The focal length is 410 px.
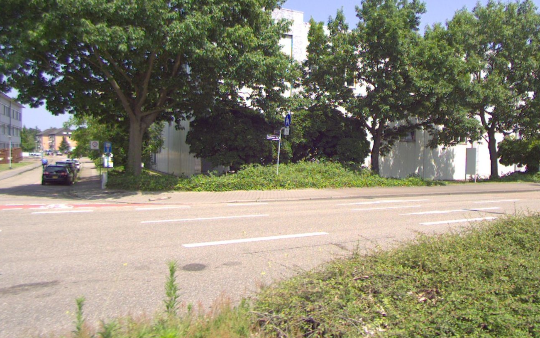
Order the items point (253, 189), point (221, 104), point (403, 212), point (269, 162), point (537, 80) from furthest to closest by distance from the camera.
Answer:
1. point (537, 80)
2. point (269, 162)
3. point (221, 104)
4. point (253, 189)
5. point (403, 212)

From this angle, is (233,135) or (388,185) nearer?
(388,185)

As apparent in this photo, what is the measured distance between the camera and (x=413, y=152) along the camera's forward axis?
40.8 metres

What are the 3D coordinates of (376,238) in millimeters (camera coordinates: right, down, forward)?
(2068, 1283, 7842)

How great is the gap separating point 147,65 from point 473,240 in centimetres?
1899

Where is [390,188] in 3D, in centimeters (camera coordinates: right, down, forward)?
(608, 92, 2027)

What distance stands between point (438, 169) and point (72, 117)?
3500 centimetres

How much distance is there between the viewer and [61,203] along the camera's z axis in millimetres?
14755

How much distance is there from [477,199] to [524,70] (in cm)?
1708

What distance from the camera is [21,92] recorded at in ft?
80.6

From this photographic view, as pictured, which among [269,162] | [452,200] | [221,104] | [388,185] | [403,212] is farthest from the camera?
[269,162]

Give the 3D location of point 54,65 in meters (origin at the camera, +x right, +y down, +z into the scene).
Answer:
(-13.25, -6.16, 25.74)

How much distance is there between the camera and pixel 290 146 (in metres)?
26.0

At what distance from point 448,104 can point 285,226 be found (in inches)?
799

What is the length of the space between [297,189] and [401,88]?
12.7 meters

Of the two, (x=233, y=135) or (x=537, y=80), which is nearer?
(x=233, y=135)

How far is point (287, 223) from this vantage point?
968 cm

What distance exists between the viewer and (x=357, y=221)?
9.75 meters

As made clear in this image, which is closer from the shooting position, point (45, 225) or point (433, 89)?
point (45, 225)

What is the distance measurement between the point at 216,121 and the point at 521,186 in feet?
61.9

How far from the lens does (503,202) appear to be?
48.9ft

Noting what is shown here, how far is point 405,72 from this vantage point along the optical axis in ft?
71.7

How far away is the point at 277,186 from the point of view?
19.6 metres
